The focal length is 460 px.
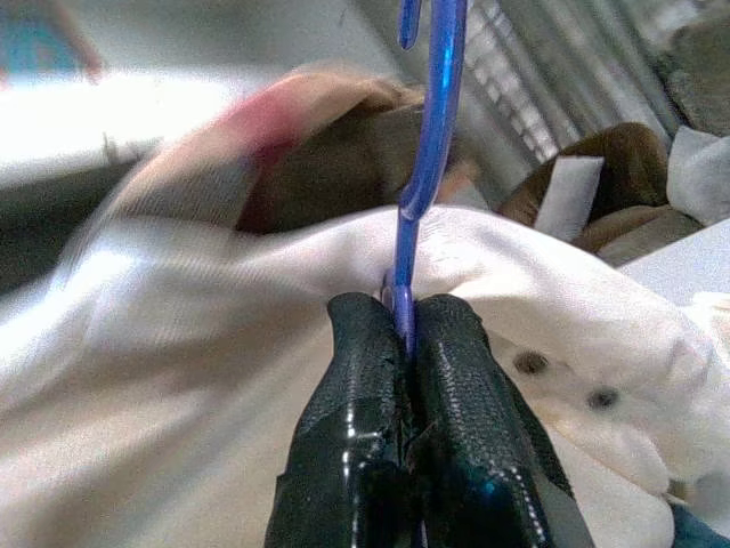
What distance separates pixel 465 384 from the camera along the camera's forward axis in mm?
65

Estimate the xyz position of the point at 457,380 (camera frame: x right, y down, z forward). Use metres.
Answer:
(0.013, 0.016, 0.066)

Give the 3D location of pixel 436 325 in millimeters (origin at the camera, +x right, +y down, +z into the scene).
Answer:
(13, 10, 82)

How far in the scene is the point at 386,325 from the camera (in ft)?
0.27

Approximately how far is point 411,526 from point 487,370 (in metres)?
0.02

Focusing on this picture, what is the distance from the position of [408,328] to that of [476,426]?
30 mm

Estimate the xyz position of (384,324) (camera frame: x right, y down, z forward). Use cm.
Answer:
(0.3, 1.0, 8.2)

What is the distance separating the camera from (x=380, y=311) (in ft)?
0.29

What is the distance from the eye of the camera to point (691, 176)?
3.214 ft

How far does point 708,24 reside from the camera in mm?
932

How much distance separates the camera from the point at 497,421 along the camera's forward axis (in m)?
0.06

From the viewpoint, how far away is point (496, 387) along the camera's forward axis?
0.214 ft

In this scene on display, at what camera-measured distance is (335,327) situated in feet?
0.28

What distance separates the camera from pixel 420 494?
0.06 m
